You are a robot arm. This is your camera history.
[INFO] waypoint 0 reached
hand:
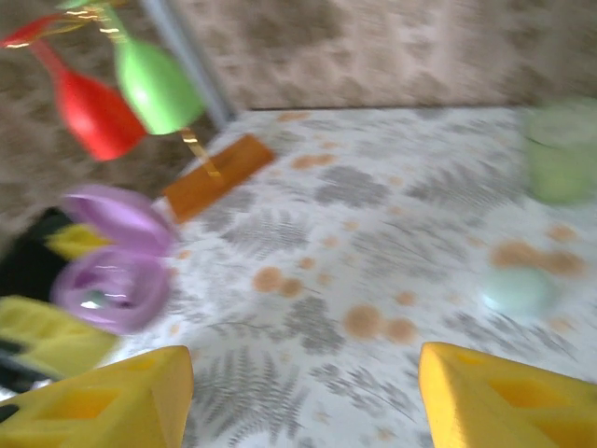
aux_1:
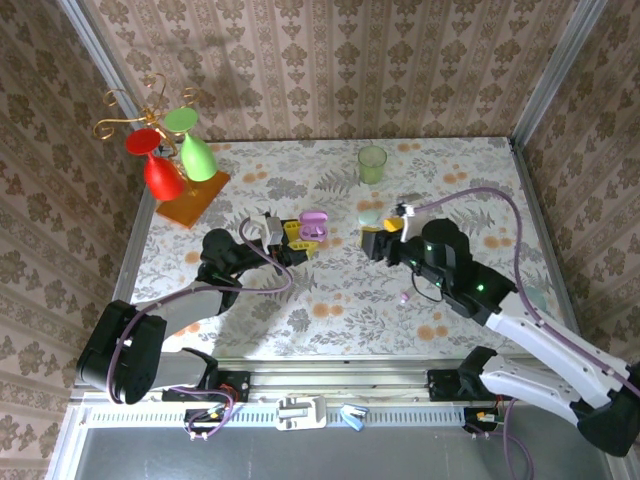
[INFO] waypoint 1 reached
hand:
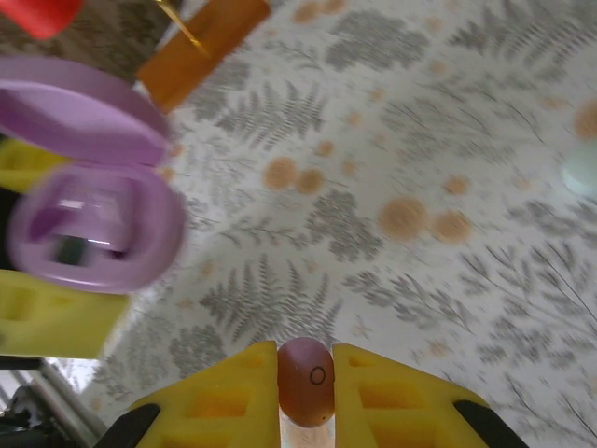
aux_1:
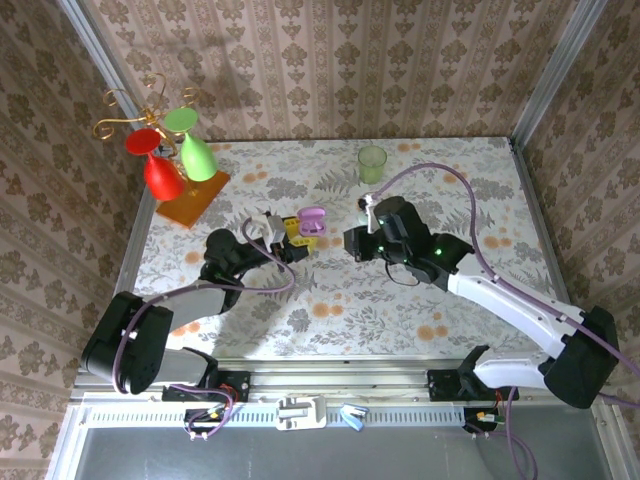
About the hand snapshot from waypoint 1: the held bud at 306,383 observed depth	86 millimeters
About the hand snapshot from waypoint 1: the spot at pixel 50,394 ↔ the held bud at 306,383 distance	490 millimeters
